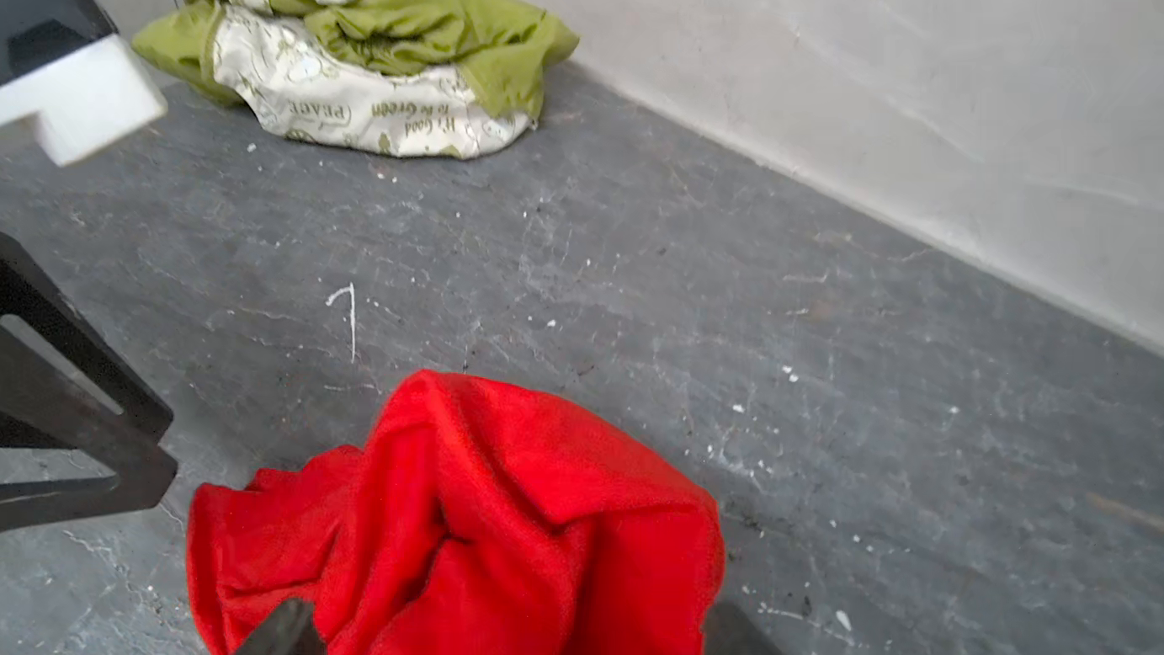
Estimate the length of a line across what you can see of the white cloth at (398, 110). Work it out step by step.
True span ~ 25.8 cm
Edges: (212, 55), (509, 143)
Span in the image = sqrt((509 - 212)**2 + (143 - 55)**2) = 310 px
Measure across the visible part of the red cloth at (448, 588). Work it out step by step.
True span ~ 21.3 cm
Edges: (189, 588), (718, 588)
Span in the image = 718 - 189 = 529 px
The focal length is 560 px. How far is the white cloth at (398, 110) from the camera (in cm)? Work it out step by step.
Distance from the camera = focal length * true span / span in the image = 560 * 25.8 / 310 = 46.6 cm
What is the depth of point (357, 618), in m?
0.199
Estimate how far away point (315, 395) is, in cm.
36.9
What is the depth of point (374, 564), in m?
0.204
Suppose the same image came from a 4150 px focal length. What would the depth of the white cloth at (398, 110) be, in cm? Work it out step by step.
Distance from the camera = focal length * true span / span in the image = 4150 * 25.8 / 310 = 345.4 cm
